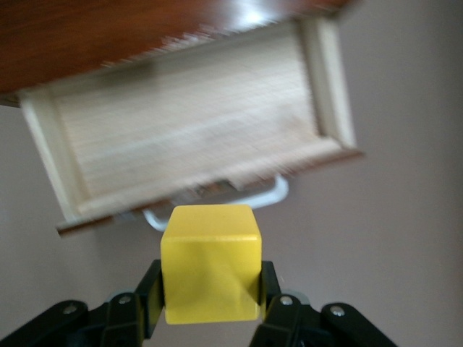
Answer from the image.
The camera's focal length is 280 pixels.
- the yellow block depth estimate (cm): 13.7
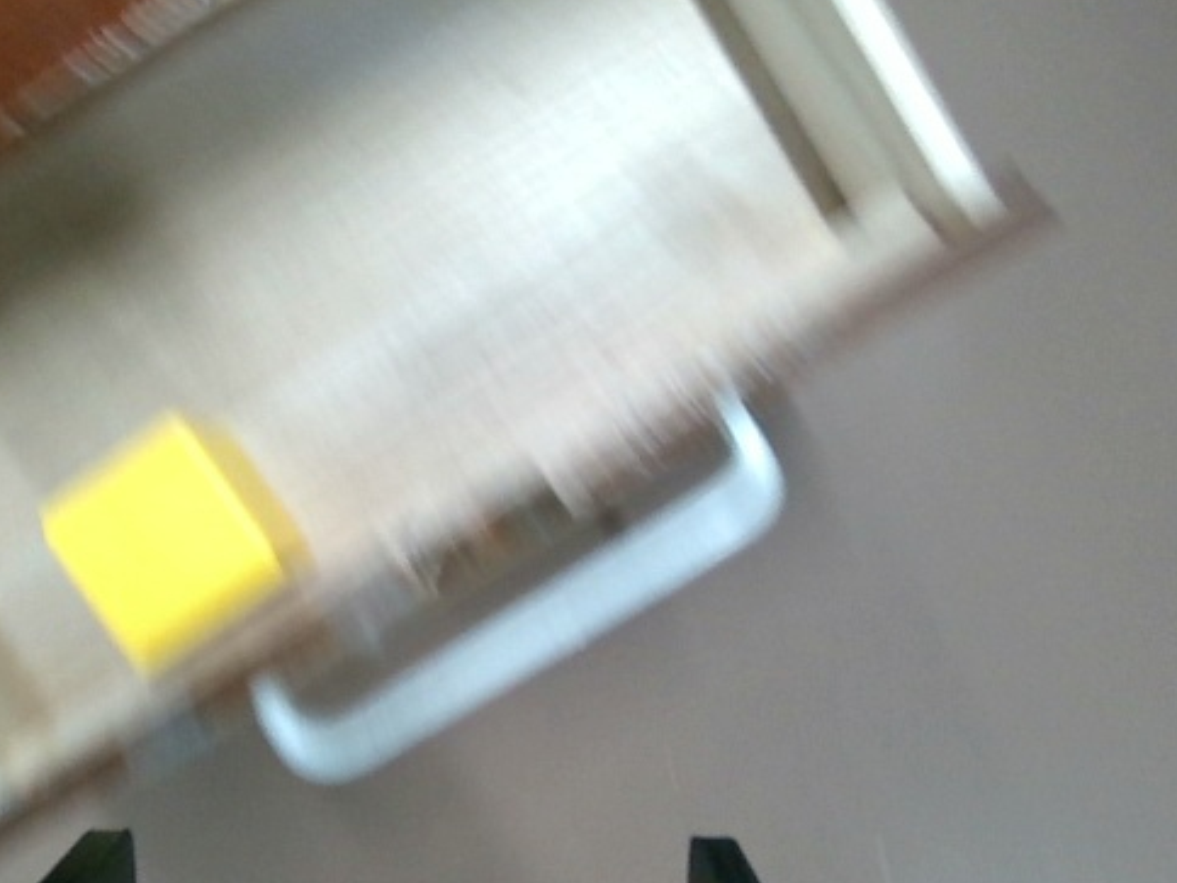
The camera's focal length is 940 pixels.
- the handle depth estimate (cm): 37.9
